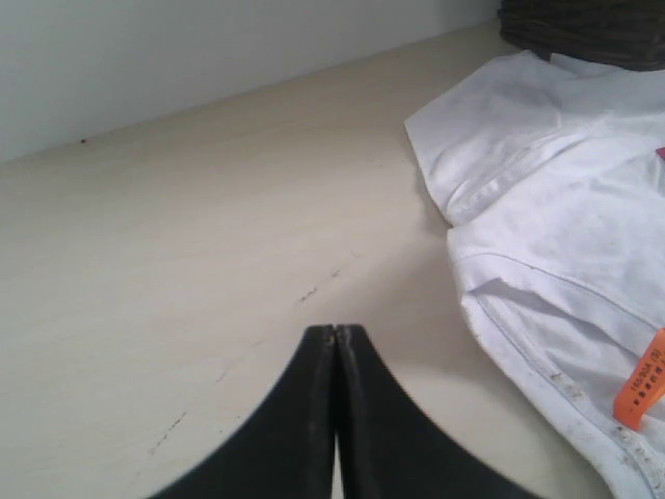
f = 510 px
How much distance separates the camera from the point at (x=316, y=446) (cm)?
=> 7.0 cm.
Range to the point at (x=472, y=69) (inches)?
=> 21.4 in or so.
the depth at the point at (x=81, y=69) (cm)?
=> Estimated at 53.6 cm.
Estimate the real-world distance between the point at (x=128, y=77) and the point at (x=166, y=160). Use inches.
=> Estimated: 4.2 in.
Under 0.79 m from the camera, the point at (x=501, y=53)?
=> Yes.
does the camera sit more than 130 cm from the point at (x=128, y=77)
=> No.
